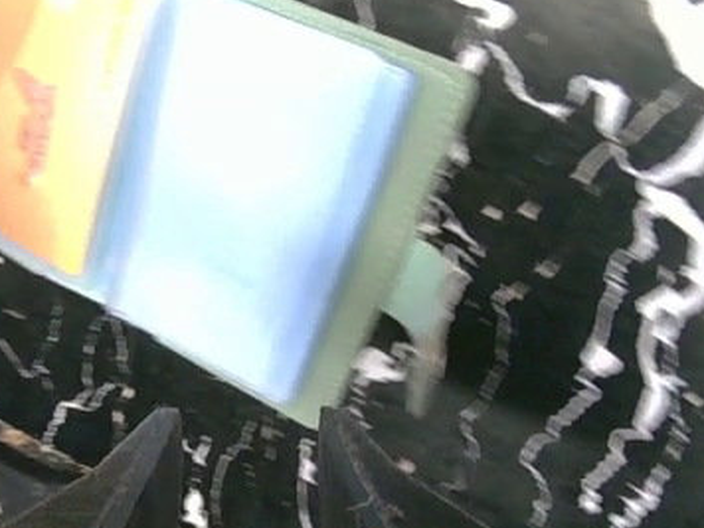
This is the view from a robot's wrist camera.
Question for the scene: gripper goes 210 millimeters ahead in its facing direction — is the card holder near x=200, y=151 still beyond it?
A: Yes
B: No
=> B
Fingertips to the orange credit card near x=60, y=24, what's the distance?
A: 412 millimeters
B: 131 millimeters
C: 731 millimeters
D: 232 millimeters
=> B
Is the card holder near x=200, y=151 leftward or rightward of the gripper?
A: right
B: left
=> B
